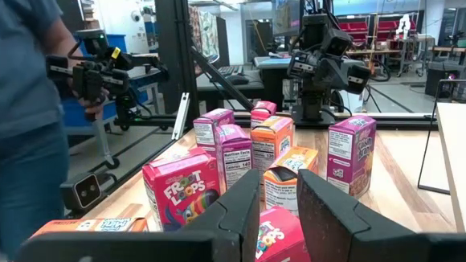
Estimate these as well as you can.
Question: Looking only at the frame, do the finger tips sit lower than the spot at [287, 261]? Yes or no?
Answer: No.

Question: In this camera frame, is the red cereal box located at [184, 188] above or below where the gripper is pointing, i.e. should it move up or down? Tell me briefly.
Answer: Down in the wrist-cam view.

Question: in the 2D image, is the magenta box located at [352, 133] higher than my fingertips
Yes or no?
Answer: Yes.

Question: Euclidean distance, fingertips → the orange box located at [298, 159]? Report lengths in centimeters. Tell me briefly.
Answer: My estimate: 19.3 centimetres.

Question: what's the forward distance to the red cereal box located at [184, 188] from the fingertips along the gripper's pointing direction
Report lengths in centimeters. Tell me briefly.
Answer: Looks like 15.5 centimetres.

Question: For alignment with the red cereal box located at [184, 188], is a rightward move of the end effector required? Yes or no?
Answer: No

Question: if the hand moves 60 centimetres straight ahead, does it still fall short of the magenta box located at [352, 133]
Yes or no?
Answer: No

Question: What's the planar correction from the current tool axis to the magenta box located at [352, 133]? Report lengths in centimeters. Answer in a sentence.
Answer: Go 12.7 centimetres to the right and 7.0 centimetres down.

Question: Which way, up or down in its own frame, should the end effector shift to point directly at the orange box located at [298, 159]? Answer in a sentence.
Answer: In the gripper frame, the vertical direction toward the orange box located at [298, 159] is down.

